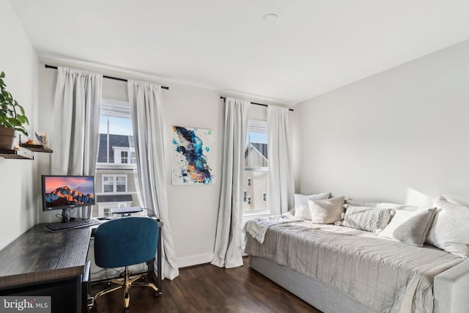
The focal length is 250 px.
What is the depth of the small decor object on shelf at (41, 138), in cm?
230.5
